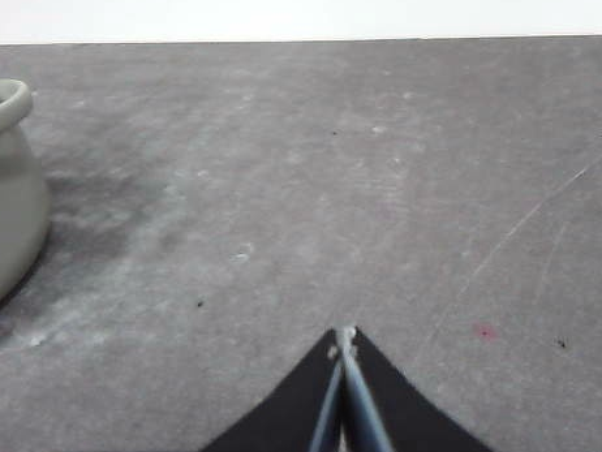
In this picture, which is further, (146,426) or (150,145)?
(150,145)

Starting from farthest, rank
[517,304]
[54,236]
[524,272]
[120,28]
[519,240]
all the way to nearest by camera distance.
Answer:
[120,28], [54,236], [519,240], [524,272], [517,304]

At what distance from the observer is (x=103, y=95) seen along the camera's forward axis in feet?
2.171

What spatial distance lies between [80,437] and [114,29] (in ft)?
2.260

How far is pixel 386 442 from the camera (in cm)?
8.2

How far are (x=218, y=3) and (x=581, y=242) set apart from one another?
0.594 m

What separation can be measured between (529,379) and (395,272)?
0.102 metres

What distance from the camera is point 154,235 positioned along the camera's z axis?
409 mm

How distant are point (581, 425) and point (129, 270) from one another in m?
0.269

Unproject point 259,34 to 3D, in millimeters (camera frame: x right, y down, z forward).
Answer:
(-54, -254, 787)

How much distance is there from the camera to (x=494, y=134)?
0.483 metres

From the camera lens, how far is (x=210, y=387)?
28.7cm

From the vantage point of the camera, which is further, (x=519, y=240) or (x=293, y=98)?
(x=293, y=98)

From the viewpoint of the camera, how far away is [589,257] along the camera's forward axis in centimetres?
33.5

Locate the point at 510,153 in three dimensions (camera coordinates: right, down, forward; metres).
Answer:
(0.164, -0.058, 0.453)

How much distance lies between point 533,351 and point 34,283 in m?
0.295

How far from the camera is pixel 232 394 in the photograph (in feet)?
0.925

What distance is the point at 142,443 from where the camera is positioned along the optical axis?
0.265m

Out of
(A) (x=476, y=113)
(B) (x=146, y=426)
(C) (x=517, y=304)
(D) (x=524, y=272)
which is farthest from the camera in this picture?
(A) (x=476, y=113)

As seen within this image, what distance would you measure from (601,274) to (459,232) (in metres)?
0.087

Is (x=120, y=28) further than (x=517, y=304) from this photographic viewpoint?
Yes

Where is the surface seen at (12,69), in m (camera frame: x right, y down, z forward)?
(-0.364, -0.198, 0.778)

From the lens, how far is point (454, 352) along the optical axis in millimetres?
286
